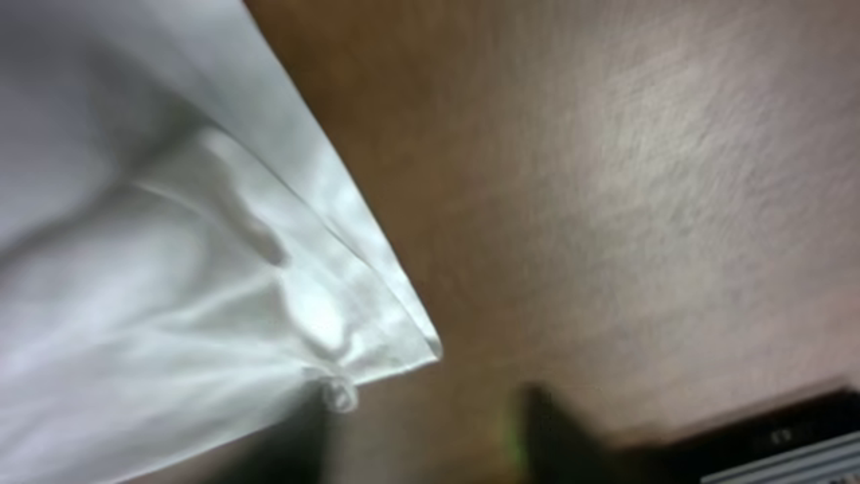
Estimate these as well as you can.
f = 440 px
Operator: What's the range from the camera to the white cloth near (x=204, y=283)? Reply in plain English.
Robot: That's 6.1 inches.
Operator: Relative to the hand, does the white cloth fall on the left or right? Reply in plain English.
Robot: Going by the photo, left.
